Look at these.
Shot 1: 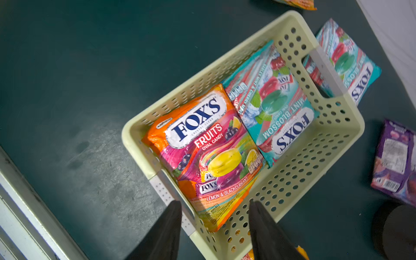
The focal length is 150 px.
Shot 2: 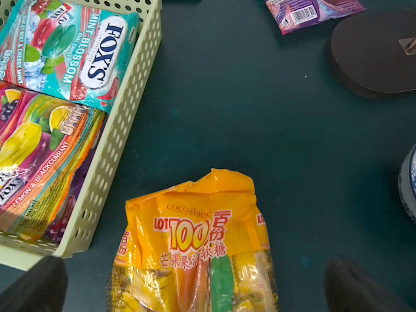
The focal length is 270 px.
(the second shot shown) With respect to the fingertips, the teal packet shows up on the left side of the frame.
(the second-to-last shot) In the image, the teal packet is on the right.
